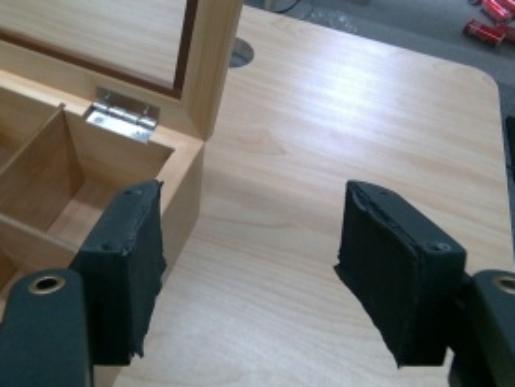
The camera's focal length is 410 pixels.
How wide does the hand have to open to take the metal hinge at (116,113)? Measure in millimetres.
19 mm
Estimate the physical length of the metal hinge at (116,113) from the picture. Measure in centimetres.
3.7 cm
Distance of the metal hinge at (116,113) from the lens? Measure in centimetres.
21.8 cm
